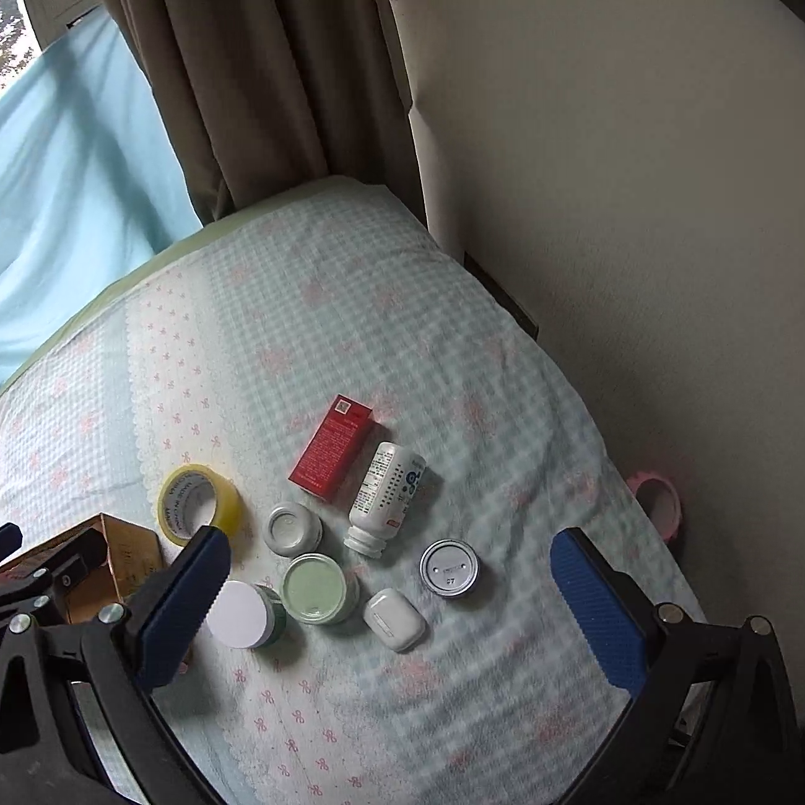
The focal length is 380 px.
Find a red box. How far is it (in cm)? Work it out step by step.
Position in the image: (344, 426)
Opposite edges: (307, 491), (359, 403)
Size in the image = √((359 - 307)² + (491 - 403)²) = 102 px
Actual size ≈ 10.1 cm
Depth = focal length × actual size / size in the image = 380 × 10.1 / 102 = 37.6 cm
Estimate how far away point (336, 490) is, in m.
0.375
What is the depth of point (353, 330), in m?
0.466
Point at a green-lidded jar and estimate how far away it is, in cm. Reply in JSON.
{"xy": [317, 594], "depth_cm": 31.2}
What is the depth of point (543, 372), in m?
0.410
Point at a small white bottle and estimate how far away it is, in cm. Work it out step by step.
Position in the image: (386, 493)
Opposite edges: (360, 552), (406, 448)
Size in the image = √((406 - 360)² + (552 - 448)²) = 114 px
Actual size ≈ 10.5 cm
Depth = focal length × actual size / size in the image = 380 × 10.5 / 114 = 35.0 cm
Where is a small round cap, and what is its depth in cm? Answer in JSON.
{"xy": [448, 568], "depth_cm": 30.4}
